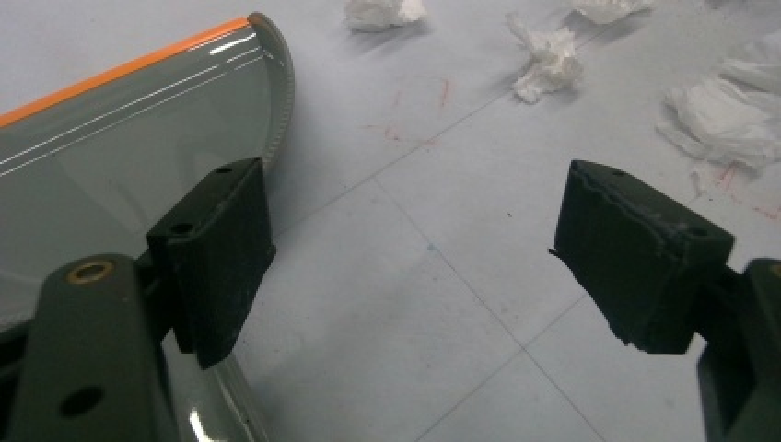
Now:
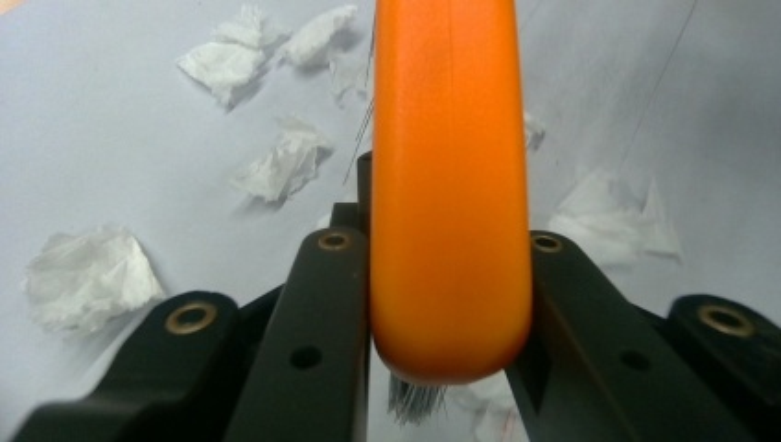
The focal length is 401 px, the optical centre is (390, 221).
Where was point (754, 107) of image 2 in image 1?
out of view
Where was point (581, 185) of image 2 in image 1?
out of view
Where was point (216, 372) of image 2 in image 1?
on the gripper
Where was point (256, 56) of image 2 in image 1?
out of view
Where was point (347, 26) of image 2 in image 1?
out of view
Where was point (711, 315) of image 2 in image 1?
on the gripper
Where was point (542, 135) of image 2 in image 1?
out of view
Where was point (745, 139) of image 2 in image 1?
out of view
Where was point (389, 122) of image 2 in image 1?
moved
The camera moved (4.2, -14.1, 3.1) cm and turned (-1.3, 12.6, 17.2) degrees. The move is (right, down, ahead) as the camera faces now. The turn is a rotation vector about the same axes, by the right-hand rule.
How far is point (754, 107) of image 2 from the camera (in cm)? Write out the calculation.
Same point in image 1: out of view, so can't triangulate
Depth ≈ 23.9 cm
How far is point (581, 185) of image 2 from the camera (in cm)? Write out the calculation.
Same point in image 1: out of view, so can't triangulate
Depth ≈ 21.2 cm
